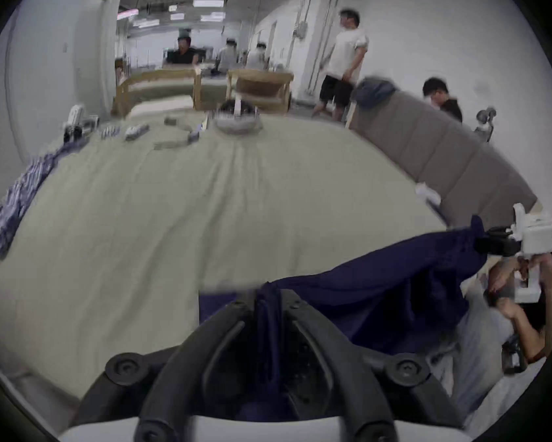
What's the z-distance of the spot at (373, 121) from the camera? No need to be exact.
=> 35 in
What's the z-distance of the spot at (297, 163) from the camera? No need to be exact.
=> 23 in
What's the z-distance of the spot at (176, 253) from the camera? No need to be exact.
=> 11 in
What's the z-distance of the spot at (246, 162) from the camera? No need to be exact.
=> 21 in
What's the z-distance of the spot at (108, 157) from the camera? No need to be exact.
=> 17 in
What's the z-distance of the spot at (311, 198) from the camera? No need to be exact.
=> 19 in
